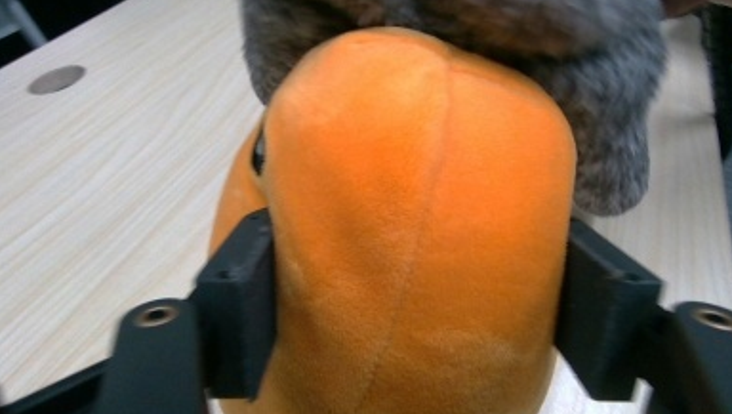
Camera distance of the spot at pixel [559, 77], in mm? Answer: It's roughly 107 millimetres from the lens.
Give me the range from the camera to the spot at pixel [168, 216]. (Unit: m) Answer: That's 0.248 metres.
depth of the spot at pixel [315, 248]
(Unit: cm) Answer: I'd estimate 7.5 centimetres.
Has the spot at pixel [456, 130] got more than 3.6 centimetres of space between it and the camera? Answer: Yes.
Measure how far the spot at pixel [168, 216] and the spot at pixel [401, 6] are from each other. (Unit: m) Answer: Around 0.200 metres.
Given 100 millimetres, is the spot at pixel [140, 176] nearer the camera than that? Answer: No.
